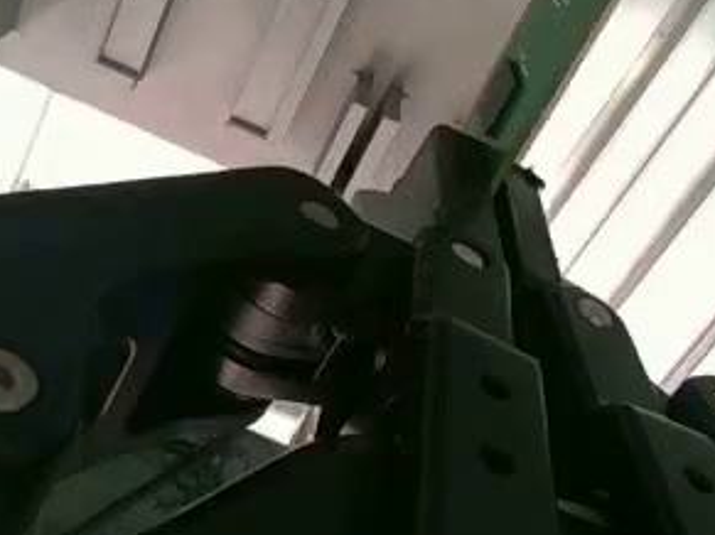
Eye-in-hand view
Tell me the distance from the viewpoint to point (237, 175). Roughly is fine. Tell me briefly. From the viewpoint of this photo, point (237, 175) is 0.12 m away.
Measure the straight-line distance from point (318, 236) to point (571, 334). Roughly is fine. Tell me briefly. In the real scene, point (318, 236) and point (571, 334) are separated by 0.04 m, point to point.
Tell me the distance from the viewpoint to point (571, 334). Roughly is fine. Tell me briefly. The depth of point (571, 334) is 0.12 m.
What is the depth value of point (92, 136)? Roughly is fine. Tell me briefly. Looking through the camera, point (92, 136) is about 0.33 m away.
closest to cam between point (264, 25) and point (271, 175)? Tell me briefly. In the comparison between point (264, 25) and point (271, 175), the closer to the camera is point (271, 175).
